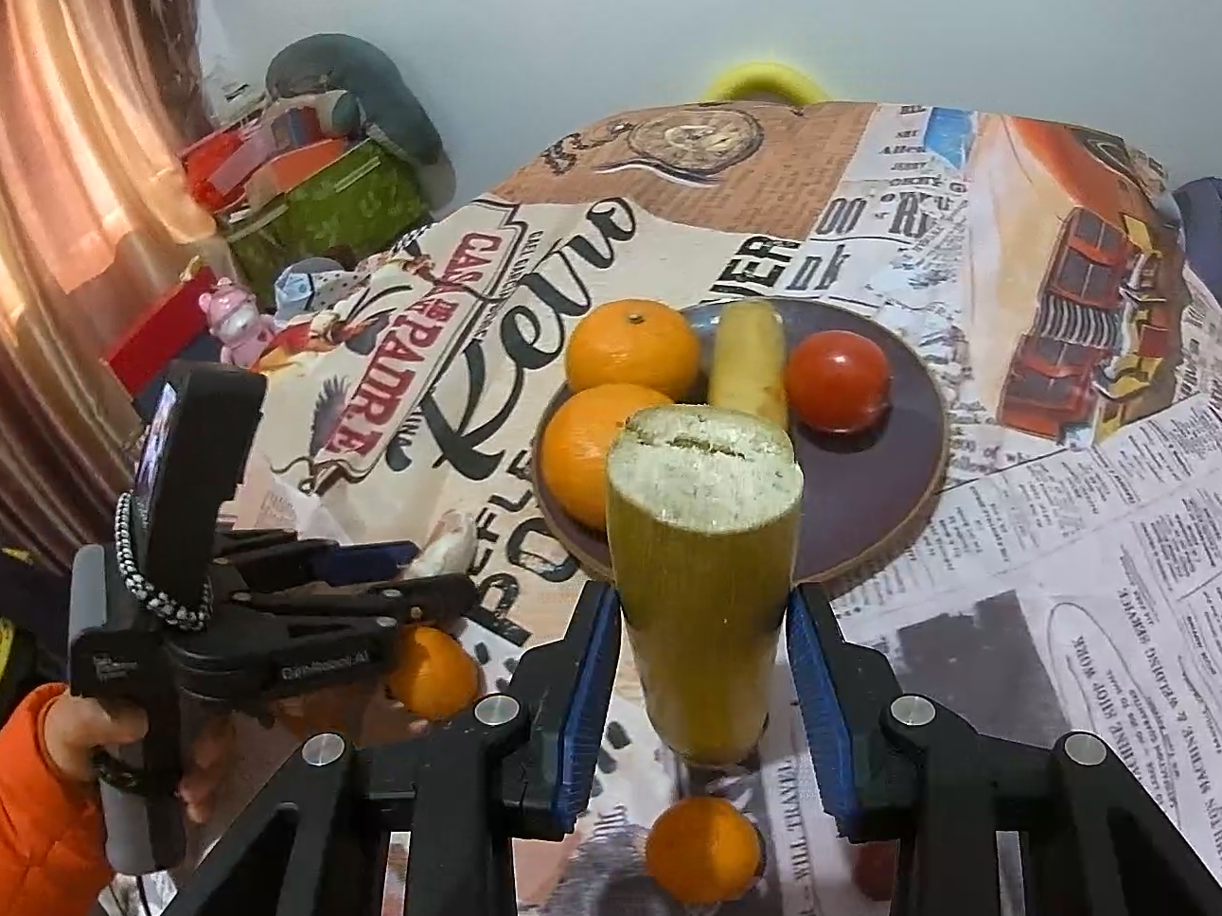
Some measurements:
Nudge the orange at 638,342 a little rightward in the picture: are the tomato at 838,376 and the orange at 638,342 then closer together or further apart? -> closer together
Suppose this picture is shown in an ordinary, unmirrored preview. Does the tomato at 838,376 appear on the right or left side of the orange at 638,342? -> right
